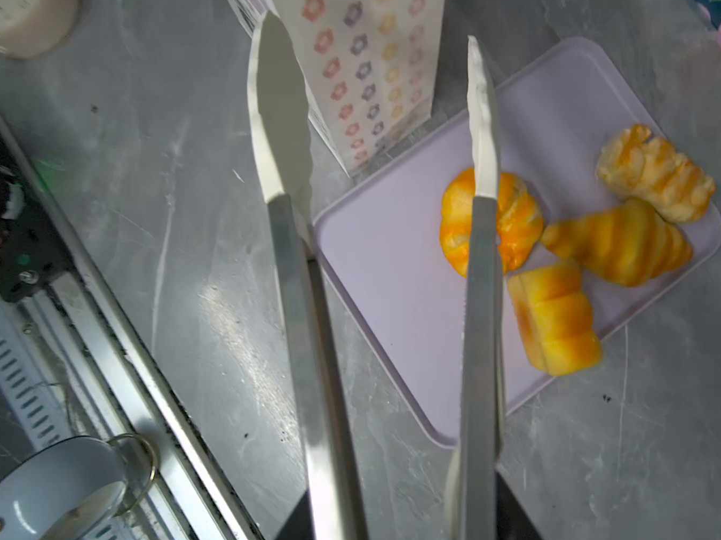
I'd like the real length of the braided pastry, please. 114 mm.
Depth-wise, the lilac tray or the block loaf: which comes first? The block loaf.
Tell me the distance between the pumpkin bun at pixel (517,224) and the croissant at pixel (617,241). 93 mm.
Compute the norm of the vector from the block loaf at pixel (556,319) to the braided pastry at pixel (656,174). 178 mm.
